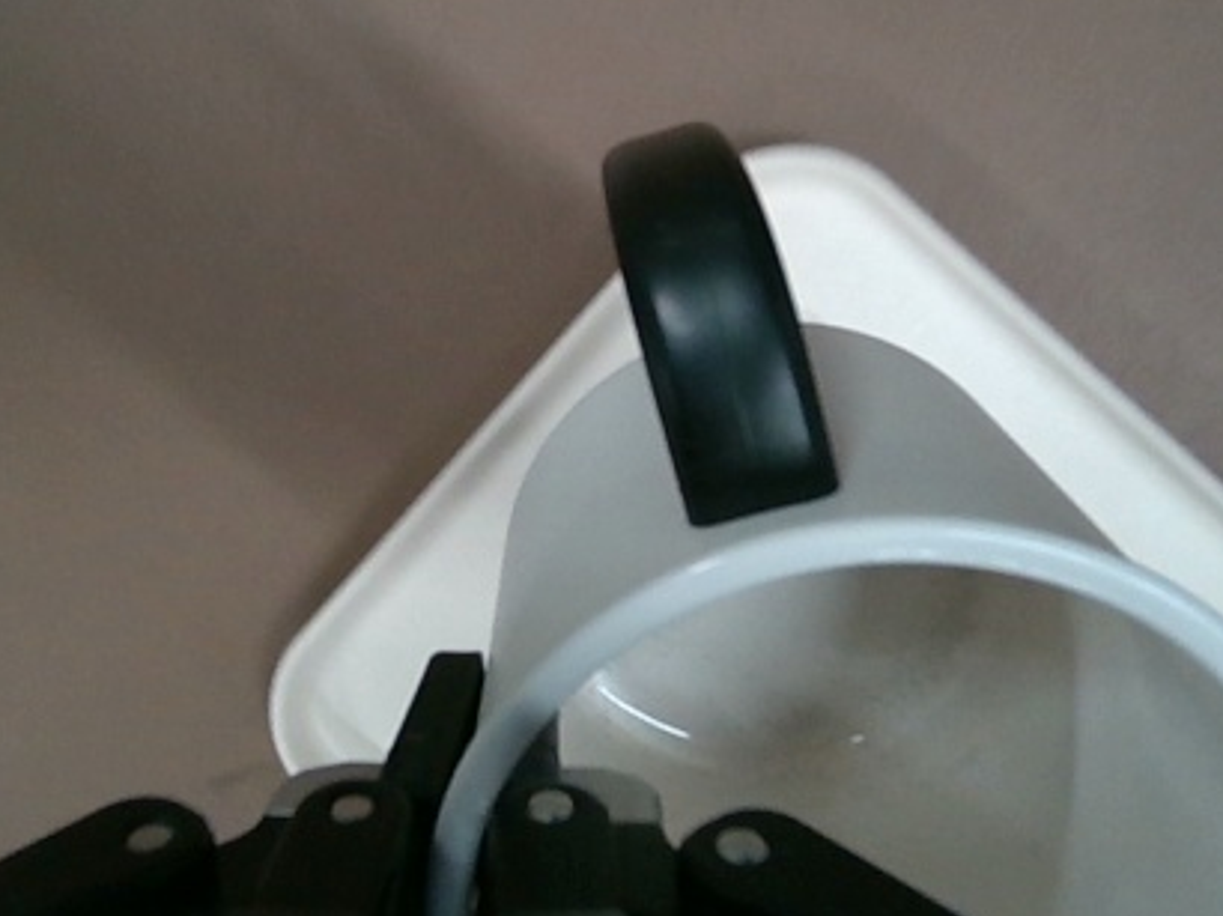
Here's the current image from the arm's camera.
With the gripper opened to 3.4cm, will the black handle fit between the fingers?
yes
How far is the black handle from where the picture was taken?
approximately 11cm
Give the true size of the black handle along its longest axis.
approximately 4cm
